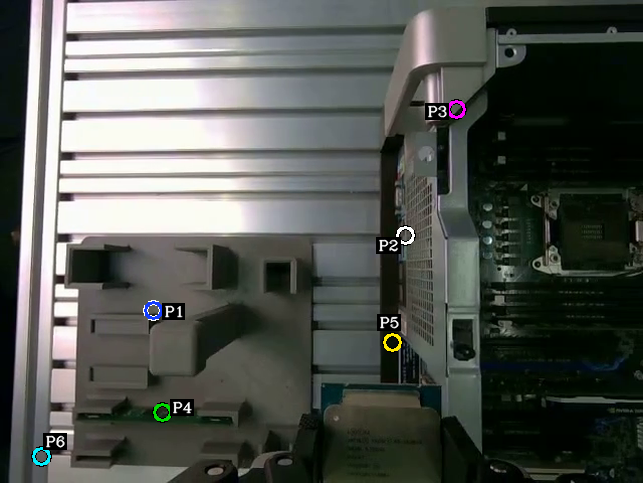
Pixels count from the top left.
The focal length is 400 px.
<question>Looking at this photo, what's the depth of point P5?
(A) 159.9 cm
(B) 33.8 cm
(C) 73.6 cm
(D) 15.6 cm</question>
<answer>(B)</answer>
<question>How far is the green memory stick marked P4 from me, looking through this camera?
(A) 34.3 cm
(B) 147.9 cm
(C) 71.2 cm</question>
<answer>(A)</answer>
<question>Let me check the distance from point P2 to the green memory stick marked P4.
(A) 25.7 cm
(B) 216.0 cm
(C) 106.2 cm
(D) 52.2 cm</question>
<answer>(A)</answer>
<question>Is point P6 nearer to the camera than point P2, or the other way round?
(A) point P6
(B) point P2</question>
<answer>(B)</answer>
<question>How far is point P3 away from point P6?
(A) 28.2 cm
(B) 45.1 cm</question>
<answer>(B)</answer>
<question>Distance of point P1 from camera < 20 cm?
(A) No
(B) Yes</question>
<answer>(A)</answer>
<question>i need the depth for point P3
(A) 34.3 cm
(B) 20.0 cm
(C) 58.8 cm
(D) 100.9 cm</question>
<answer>(B)</answer>
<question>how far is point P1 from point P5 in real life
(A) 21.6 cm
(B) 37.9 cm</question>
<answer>(A)</answer>
